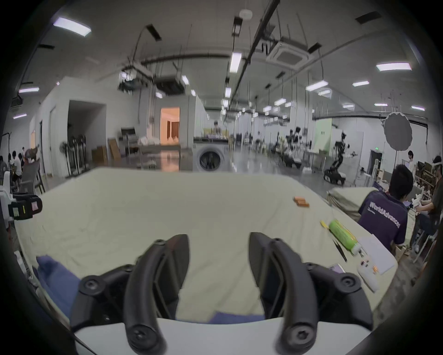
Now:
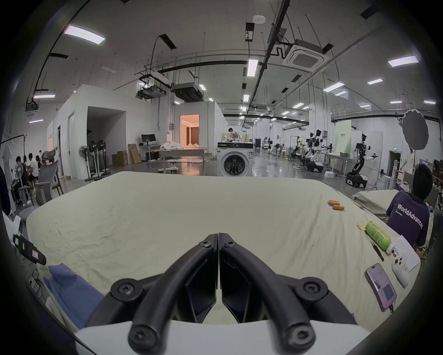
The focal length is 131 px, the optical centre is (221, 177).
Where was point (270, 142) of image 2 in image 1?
[250, 138]
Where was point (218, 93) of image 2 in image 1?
[200, 87]
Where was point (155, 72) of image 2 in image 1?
[137, 64]
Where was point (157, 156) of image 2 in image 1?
[136, 151]
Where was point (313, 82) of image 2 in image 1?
[297, 79]
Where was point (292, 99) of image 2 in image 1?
[274, 96]
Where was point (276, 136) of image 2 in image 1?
[257, 131]
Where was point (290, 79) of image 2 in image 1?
[273, 75]
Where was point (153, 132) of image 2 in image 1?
[133, 126]
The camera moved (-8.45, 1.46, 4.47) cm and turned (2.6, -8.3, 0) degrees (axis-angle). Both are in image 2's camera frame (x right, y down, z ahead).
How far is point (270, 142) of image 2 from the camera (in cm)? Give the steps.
Match in image 1: (250, 138)
Lens distortion: small
With the camera's turn undone = (250, 138) rotated by (-2.6, 8.3, 0) degrees = (270, 143)
Parallax in y = 143 − 142 = 1 px, too small to triangulate
Depth ≈ 725.9 cm
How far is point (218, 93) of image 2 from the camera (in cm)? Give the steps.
Match in image 1: (200, 87)
Lens distortion: too large to triangulate
Depth ≈ 786.0 cm
